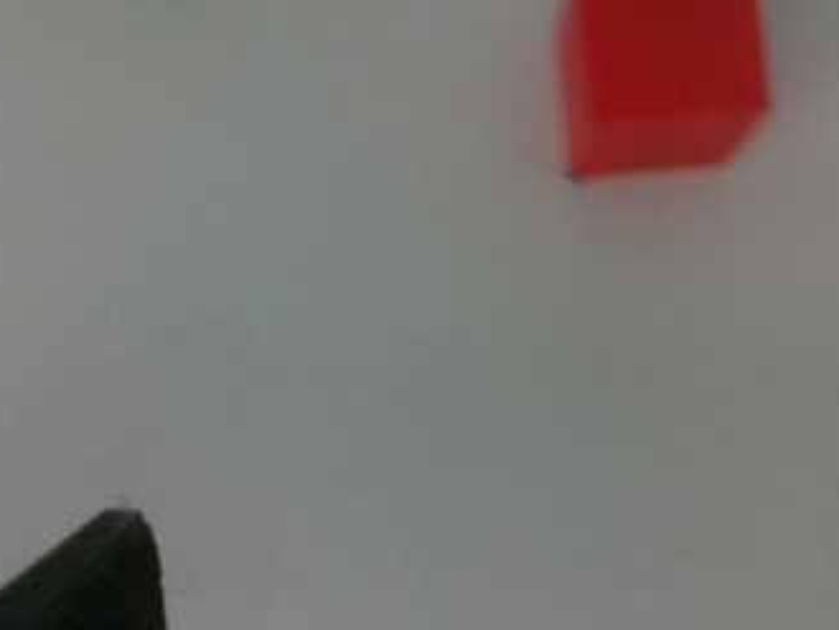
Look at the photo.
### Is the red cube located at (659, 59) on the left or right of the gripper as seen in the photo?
right

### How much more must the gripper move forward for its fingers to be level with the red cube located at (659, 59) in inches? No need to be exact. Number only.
8

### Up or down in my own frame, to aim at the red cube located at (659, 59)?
up

